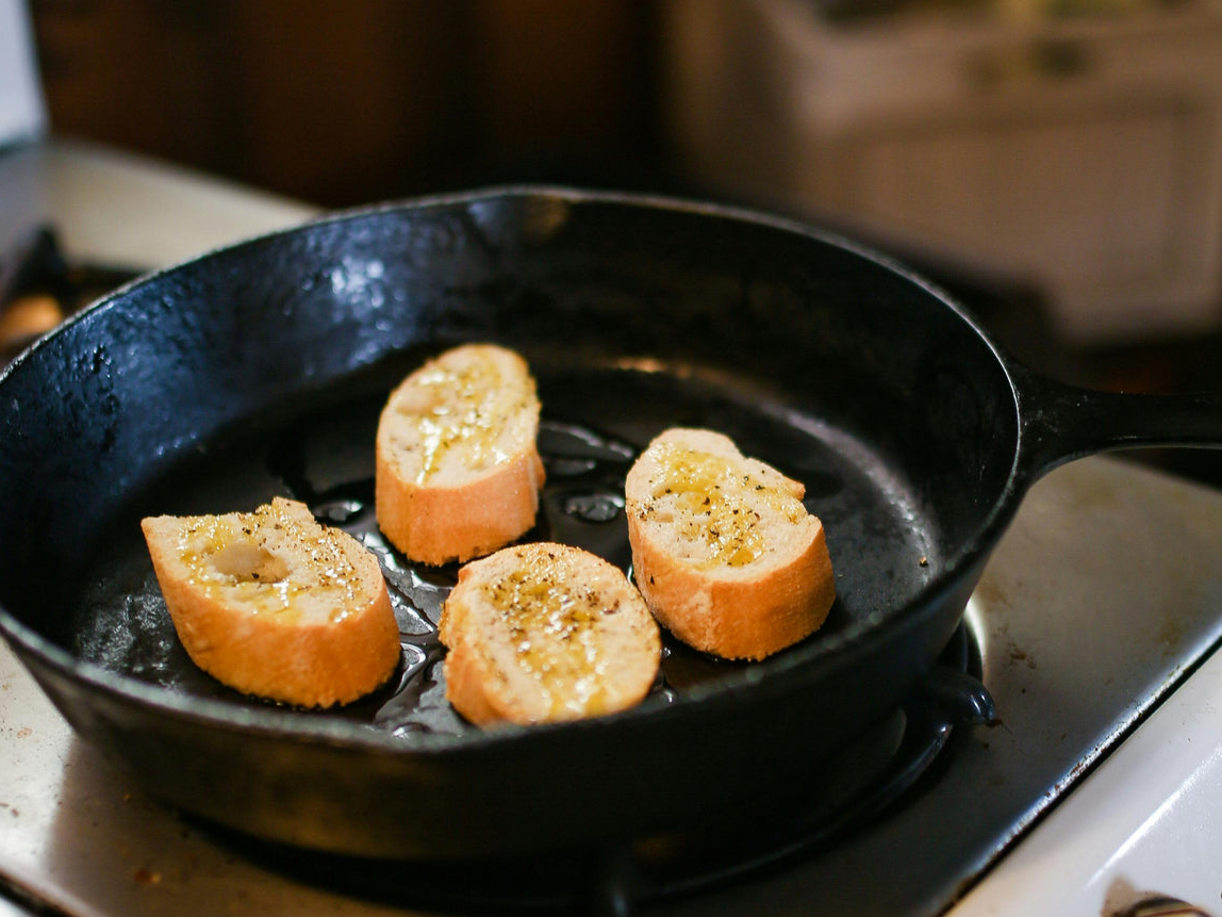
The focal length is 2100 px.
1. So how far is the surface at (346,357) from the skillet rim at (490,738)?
about 28.2 centimeters
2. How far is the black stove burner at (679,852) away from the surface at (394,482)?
about 15.4 centimeters
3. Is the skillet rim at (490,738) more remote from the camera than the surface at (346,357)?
no
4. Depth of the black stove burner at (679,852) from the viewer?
about 51.6 centimeters
